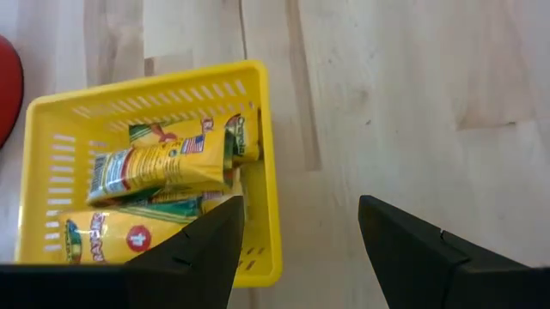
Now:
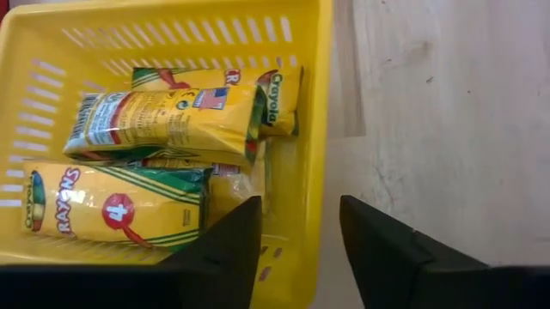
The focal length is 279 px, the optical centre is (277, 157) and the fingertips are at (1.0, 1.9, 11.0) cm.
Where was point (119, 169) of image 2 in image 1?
[134, 208]
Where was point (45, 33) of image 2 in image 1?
[58, 112]
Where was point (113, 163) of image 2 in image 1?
[126, 204]
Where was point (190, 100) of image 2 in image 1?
[178, 149]
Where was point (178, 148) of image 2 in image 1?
[174, 185]
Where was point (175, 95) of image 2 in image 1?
[166, 146]
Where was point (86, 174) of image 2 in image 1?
[109, 215]
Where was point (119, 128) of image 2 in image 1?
[128, 177]
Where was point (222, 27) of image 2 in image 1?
[193, 91]
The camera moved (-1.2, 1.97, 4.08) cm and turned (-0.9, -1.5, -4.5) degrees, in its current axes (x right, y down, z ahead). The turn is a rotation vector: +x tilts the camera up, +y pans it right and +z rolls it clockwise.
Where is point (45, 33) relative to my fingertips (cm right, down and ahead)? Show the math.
Same point in image 1: (58, 112)
Lens distortion: small
Corrected for the turn = (58, 112) rotated by (0.9, 1.5, 4.5) degrees = (73, 92)
Shift in y = 92 − 33 = 59 px
Pixels from centre = 92 − 157 = -65 px
Depth = (focal length × move down − pixels from centre × move ahead) / shift = (279 × 1.97 − (-65) × 4.08) / 59 = (549.63 − (-265.2)) / 59 = 814.83 / 59 = 13.8 cm
Right of the camera ≈ -11.7 cm
Down from the camera ≈ -6.2 cm
From the fingertips = (right, down, depth) − fingertips = (-11.7, -6.2, 13.8) − (1.0, 1.9, 11.0) = (-12.7, -8.1, 2.8) cm
Would the fingertips close on that exact spot? no
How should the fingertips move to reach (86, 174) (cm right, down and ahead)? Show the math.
Same point in image 1: (109, 215)
Lens distortion: small
Corrected for the turn = (109, 215) rotated by (0.9, 1.5, 4.5) degrees = (115, 197)
Shift in x = 115 − 86 = 29 px
Pixels from centre = 115 − 277 = -162 px
Depth = (focal length × move right − pixels from centre × move ahead) / shift = (279 × (-1.2) − (-162) × 4.08) / 29 = (-334.8 − (-660.96)) / 29 = 326.16 / 29 = 11.2 cm
Right of the camera = (x − centre x) × depth / focal length = (86 − 277) × 11.2 / 279 = -7.7 cm
Down from the camera = (y − centre y) × depth / focal length = (174 − 157) × 11.2 / 279 = 0.7 cm
From the fingertips = (right, down, depth) − fingertips = (-7.7, 0.7, 11.2) − (1.0, 1.9, 11.0) = (-8.7, -1.2, 0.2) cm
Would the fingertips close on that exact spot? no
